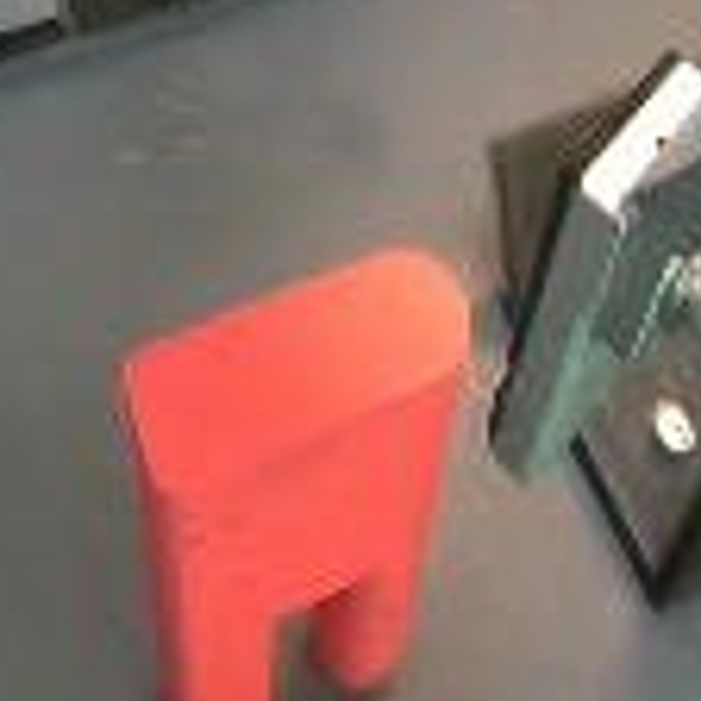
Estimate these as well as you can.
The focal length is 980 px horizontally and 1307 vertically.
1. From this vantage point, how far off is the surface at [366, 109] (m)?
Approximately 0.353 m
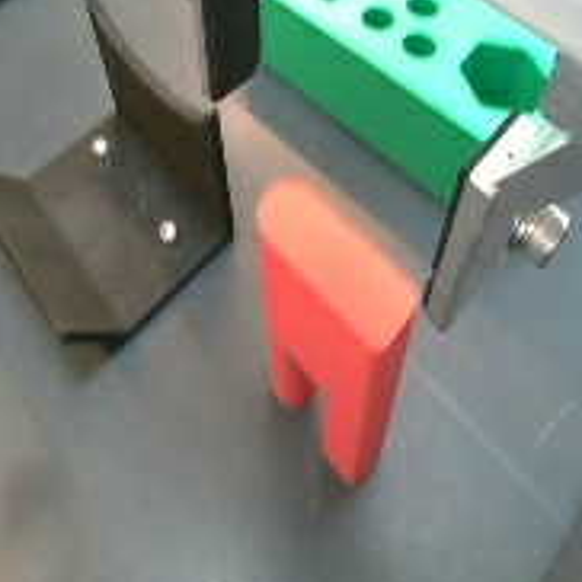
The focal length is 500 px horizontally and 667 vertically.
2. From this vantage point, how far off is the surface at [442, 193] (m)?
Approximately 0.307 m
